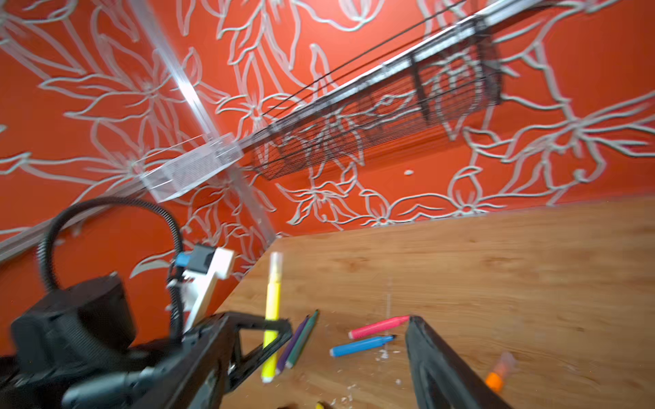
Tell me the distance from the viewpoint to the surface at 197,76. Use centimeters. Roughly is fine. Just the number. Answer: 79
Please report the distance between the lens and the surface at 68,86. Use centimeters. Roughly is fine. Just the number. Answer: 57
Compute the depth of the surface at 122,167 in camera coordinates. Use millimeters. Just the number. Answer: 637
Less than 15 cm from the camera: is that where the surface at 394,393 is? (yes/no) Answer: no
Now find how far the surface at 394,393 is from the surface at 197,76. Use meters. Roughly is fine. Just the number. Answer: 0.96
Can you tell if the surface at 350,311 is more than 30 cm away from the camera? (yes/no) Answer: yes
